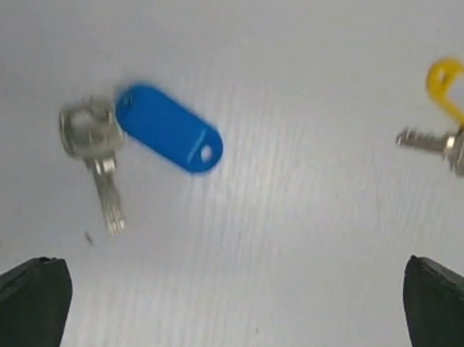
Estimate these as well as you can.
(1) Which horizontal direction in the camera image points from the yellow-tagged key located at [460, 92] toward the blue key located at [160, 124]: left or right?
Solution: left
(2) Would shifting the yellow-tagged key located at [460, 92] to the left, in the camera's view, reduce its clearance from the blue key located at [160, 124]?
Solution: yes
